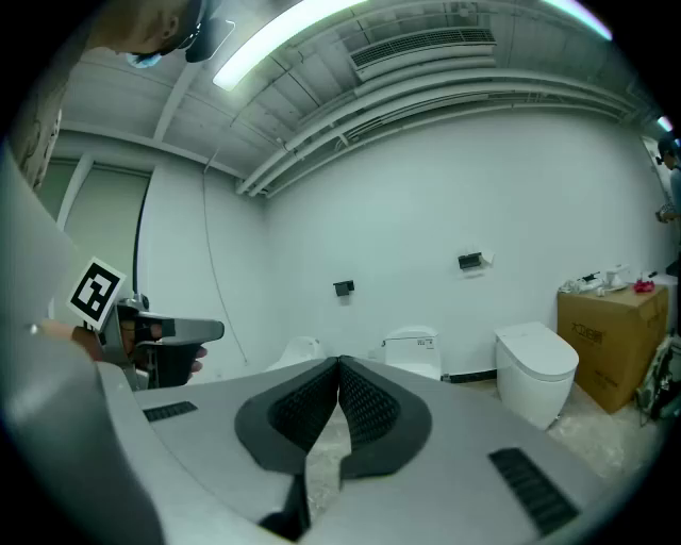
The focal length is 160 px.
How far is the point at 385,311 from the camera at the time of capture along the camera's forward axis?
1.434m

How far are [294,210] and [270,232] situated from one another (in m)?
0.517

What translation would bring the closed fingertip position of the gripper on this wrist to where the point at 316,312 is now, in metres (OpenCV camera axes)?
(-0.279, 0.410, 1.688)

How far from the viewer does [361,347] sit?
153.8 cm

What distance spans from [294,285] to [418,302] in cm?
142.5

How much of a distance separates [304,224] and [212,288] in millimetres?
1277

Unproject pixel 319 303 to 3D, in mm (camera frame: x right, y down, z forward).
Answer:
(-245, 359, 1775)

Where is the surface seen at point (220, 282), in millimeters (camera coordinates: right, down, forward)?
(-1314, 114, 1505)

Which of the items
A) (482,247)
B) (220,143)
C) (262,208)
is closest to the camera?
(482,247)

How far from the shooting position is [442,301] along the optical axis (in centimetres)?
120.8

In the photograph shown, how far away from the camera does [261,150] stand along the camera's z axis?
1630mm

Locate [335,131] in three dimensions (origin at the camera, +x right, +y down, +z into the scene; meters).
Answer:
(-0.058, -1.403, 1.296)

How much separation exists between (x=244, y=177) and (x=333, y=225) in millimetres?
1400

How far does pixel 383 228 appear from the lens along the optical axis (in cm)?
144.7

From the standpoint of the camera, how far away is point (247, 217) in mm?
1959

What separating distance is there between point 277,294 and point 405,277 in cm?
165.0

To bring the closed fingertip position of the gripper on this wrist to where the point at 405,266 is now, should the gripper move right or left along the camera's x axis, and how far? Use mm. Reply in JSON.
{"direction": "right", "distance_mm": 575}

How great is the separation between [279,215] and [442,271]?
2.098 meters

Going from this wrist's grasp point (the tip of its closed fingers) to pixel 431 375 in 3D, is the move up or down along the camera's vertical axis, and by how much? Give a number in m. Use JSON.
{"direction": "down", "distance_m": 0.600}

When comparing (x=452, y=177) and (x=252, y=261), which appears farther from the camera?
(x=252, y=261)

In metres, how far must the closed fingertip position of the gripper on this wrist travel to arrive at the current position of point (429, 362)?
1.161

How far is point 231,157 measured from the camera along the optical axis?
157.2cm

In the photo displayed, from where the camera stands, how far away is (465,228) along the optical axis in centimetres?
111.8

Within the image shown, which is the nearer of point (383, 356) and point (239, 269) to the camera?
point (383, 356)

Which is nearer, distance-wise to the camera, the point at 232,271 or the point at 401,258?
the point at 401,258

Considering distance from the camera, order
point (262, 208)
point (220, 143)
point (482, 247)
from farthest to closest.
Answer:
point (262, 208) → point (220, 143) → point (482, 247)

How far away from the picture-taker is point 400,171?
136.1cm
